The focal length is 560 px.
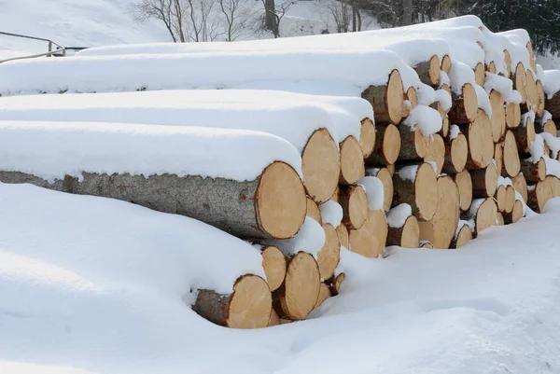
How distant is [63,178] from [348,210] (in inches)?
57.7

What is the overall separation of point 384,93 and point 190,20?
19.9 meters

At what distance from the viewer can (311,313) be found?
2.69 m

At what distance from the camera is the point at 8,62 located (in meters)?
4.84

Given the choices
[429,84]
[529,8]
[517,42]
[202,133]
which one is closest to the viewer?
[202,133]

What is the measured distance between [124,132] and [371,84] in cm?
157

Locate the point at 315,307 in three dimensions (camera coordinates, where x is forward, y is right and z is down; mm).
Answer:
(2742, 175, 585)

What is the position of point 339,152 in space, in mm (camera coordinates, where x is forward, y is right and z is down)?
(2854, 300, -175)

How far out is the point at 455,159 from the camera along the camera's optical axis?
13.5 feet

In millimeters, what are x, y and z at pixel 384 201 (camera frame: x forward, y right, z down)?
(3605, 665, 95)

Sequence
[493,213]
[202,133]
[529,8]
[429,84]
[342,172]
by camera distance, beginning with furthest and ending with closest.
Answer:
[529,8]
[493,213]
[429,84]
[342,172]
[202,133]

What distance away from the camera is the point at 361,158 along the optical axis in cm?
311

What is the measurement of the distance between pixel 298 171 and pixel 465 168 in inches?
97.4

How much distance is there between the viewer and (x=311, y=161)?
2652mm

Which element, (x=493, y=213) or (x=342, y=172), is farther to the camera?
(x=493, y=213)

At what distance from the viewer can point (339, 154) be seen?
2838mm

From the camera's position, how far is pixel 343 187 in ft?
10.2

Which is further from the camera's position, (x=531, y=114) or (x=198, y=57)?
(x=531, y=114)

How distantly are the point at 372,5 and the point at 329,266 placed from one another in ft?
70.6

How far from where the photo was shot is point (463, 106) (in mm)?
4137

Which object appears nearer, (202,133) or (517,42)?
(202,133)

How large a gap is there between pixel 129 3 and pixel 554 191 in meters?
20.7

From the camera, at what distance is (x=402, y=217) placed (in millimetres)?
3631
